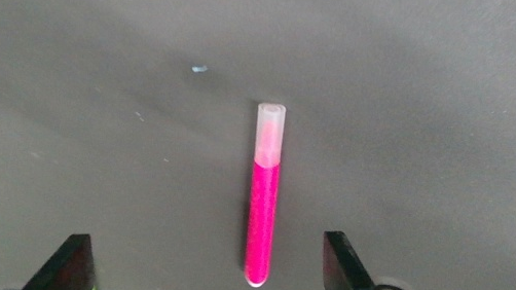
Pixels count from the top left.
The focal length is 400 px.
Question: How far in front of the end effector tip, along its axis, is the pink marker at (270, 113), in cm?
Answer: 6.8

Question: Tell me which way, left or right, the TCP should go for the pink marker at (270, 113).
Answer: right

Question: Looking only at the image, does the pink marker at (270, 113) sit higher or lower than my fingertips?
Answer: higher

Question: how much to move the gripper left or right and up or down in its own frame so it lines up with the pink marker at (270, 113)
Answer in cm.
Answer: 3.1 to the right, then 5.4 up

